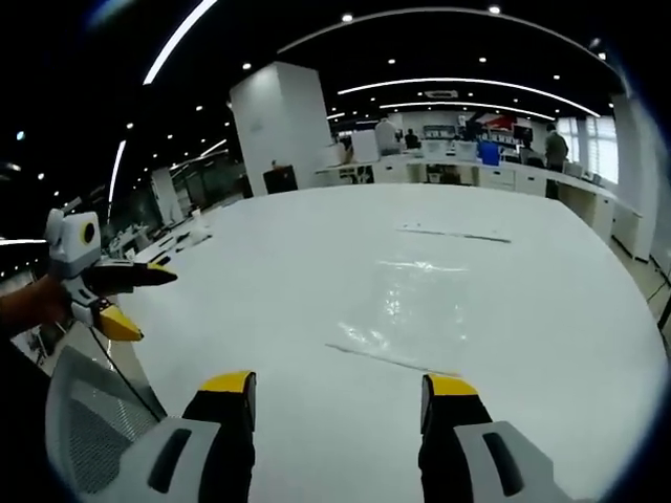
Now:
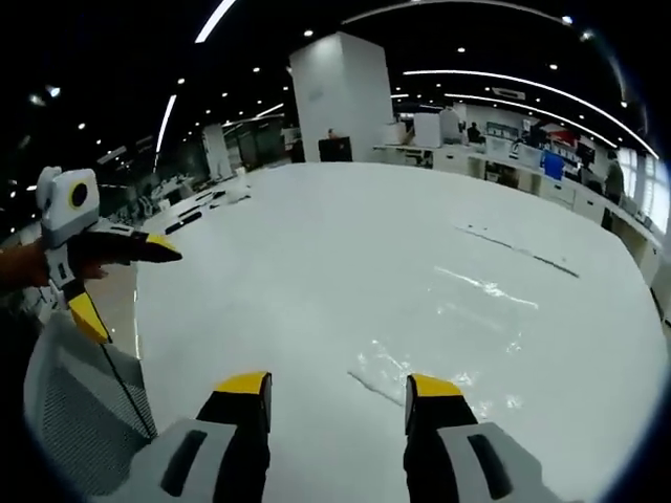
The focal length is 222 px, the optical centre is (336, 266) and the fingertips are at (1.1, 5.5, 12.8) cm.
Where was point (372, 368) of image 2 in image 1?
[346, 338]
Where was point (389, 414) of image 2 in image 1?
[368, 367]
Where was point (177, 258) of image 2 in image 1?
[173, 278]
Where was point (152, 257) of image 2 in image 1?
[153, 281]
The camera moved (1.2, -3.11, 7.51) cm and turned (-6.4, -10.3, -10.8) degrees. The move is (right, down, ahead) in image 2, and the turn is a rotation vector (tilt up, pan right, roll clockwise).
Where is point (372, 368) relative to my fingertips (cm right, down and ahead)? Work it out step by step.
Same point in image 1: (346, 338)
Lens distortion: too large to triangulate
Depth by eye ≈ 19.6 cm
Right of the camera ≈ 3.5 cm
Down from the camera ≈ 9.8 cm
From the fingertips = (right, down, depth) - fingertips = (3.5, 9.8, 19.6) - (1.1, 5.5, 12.8) = (2.4, 4.3, 6.8) cm
Between the fingers? no
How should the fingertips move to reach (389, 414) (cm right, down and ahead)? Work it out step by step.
Same point in image 1: (368, 367)
Lens distortion: too large to triangulate
Depth by eye ≈ 15.4 cm
Right of the camera ≈ 4.5 cm
Down from the camera ≈ 12.5 cm
From the fingertips = (right, down, depth) - fingertips = (4.5, 12.5, 15.4) - (1.1, 5.5, 12.8) = (3.4, 7.0, 2.6) cm
Between the fingers? no
